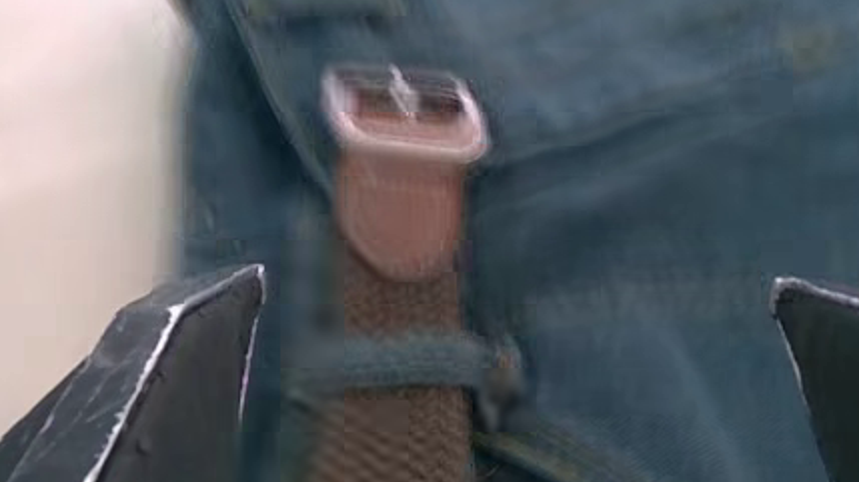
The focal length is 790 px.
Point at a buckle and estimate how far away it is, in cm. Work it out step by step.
Position in the image: (385, 109)
Endpoints: (322, 103), (483, 122)
Apparent span = √((483 − 322)² + (122 − 103)²) = 162 px
Actual span ≈ 4.6 cm
Depth = focal length × actual span / apparent span = 790 × 4.6 / 162 = 22.4 cm
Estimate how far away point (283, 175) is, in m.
0.219
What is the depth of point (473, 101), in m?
0.235
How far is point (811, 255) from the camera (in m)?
0.197
